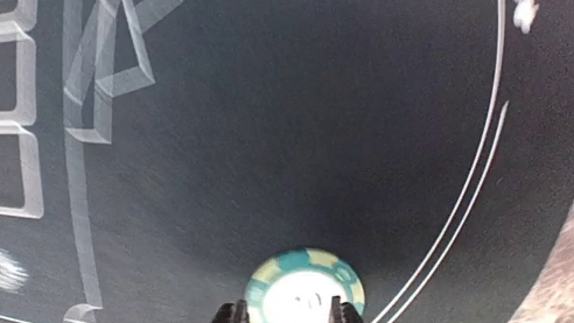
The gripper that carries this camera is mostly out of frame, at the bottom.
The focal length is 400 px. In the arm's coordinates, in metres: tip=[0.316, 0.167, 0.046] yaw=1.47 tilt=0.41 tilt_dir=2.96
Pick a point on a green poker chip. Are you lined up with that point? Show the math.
Green poker chip: at (289, 292)
Where the gripper would land: (284, 271)
Gap right in the image ≈ 0.002 m
Gap up in the image ≈ -0.008 m
Image right, in the arm's axes = (cos(yaw), sin(yaw)) = (cos(1.47), sin(1.47)) = (0.101, 0.995)
Image up, in the arm's axes = (-sin(yaw), cos(yaw)) = (-0.995, 0.101)
Move = gap right * image right + gap up * image up = 0.002 * (0.101, 0.995) + (-0.008) * (-0.995, 0.101) = (0.008, 0.001) m
Goal = tip + move = (0.316, 0.167) + (0.008, 0.001) = (0.324, 0.168) m
Length of the move = sqrt(0.008^2 + 0.001^2) = 0.008 m
Lined up (within 0.02 m)? 0.008 < 0.02, so yes
